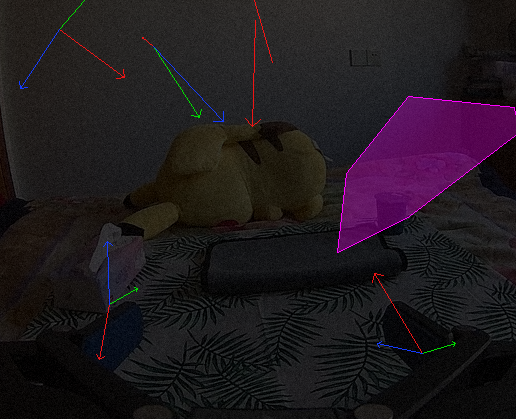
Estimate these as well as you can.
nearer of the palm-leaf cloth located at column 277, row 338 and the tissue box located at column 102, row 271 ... palm-leaf cloth
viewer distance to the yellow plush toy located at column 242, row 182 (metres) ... 0.804
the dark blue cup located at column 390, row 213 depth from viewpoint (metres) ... 0.639
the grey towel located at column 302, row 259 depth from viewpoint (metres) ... 0.555
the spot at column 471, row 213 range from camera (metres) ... 0.765
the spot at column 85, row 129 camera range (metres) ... 1.702
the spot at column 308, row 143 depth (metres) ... 0.830
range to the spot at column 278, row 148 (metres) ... 0.817
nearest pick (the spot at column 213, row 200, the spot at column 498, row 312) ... spot at column 498, row 312
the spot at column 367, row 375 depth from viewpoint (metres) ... 0.314
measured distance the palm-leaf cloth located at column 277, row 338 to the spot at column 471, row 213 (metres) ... 0.614
